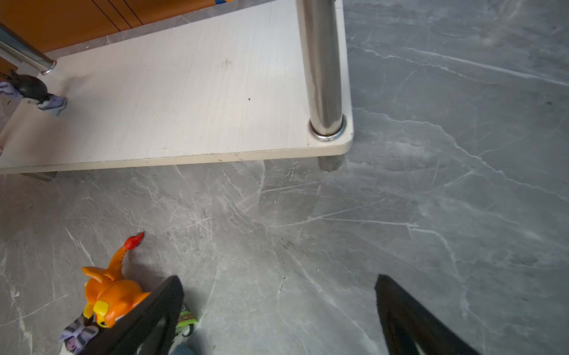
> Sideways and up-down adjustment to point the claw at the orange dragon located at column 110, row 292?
I'd say 16 centimetres left and 10 centimetres down.
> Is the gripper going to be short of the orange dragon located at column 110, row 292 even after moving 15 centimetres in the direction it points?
No
